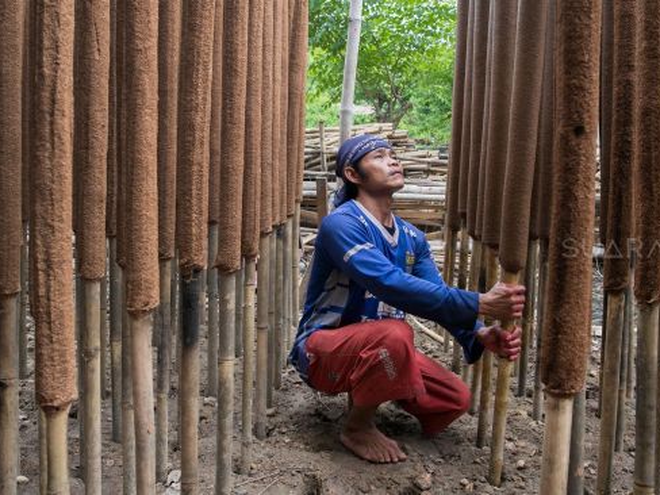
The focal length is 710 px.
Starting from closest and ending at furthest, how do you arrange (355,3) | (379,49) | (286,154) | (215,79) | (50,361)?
(50,361)
(215,79)
(286,154)
(355,3)
(379,49)

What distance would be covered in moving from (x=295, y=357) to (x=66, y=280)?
1.74 metres

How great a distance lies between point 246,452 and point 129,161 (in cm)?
140

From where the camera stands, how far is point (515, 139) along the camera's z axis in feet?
6.83

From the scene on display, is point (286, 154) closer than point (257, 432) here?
No

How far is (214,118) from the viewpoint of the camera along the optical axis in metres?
2.07

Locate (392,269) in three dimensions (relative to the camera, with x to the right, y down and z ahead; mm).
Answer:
(229, 82, 2598)

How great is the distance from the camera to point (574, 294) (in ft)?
3.76

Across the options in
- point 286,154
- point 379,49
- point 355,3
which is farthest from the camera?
point 379,49

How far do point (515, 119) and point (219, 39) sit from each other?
875 millimetres

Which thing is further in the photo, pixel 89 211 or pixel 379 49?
pixel 379 49

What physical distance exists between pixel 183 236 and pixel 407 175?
24.1ft

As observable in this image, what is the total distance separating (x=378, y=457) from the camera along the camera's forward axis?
273 centimetres

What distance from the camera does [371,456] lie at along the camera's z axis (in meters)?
2.73

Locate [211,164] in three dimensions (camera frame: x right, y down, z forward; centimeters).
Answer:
(-36, -25, 216)

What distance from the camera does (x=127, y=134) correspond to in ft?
4.84

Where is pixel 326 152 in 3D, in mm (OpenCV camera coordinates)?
(-43, -1166, 8667)

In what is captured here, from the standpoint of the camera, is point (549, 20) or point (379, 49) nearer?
point (549, 20)

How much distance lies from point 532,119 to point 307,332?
1321 mm

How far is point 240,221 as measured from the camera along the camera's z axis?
2011 millimetres

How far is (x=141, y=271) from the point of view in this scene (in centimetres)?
151

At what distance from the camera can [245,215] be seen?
2.27 m

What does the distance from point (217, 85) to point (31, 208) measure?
0.90 meters
